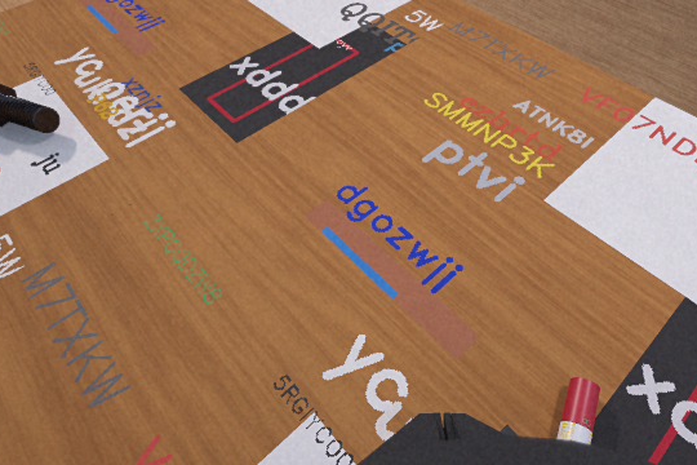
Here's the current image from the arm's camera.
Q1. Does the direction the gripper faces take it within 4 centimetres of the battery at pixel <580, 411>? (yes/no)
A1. no

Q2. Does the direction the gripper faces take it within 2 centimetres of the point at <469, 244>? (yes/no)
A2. no

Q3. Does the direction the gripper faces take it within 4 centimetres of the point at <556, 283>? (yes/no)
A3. no

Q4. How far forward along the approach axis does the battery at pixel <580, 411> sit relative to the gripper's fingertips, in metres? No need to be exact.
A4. 0.10 metres

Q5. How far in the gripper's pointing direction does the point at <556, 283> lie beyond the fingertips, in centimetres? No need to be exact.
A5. 16 centimetres

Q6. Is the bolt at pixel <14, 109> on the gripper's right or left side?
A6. left

